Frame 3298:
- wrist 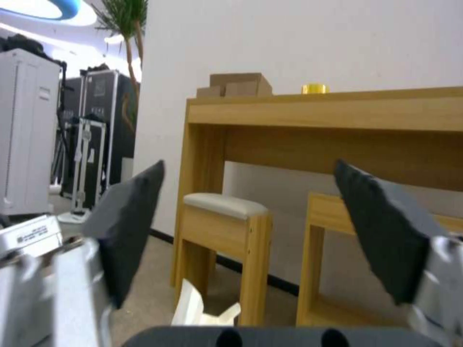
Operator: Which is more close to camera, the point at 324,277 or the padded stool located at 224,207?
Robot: The padded stool located at 224,207
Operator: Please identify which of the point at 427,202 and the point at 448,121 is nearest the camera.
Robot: The point at 448,121
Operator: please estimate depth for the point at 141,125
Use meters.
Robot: Approx. 2.24 metres
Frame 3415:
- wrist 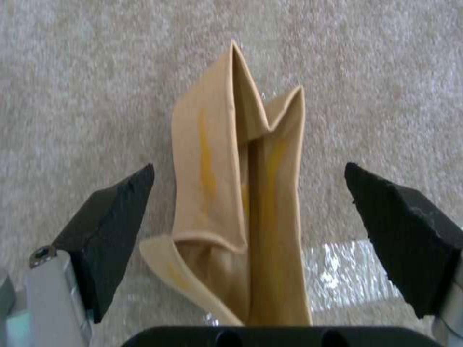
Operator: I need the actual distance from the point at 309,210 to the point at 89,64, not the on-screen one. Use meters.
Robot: Approx. 0.22 metres
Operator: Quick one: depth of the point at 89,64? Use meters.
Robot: Approx. 0.21 metres
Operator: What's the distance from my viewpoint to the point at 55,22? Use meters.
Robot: Approx. 0.21 metres
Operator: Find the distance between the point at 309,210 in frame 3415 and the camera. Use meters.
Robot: Approx. 0.22 metres
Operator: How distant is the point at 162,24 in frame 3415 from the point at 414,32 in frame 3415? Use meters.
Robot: Approx. 0.28 metres
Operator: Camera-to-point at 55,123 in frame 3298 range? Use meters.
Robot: Approx. 2.09 metres
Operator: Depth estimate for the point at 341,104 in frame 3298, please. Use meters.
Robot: Approx. 0.91 metres
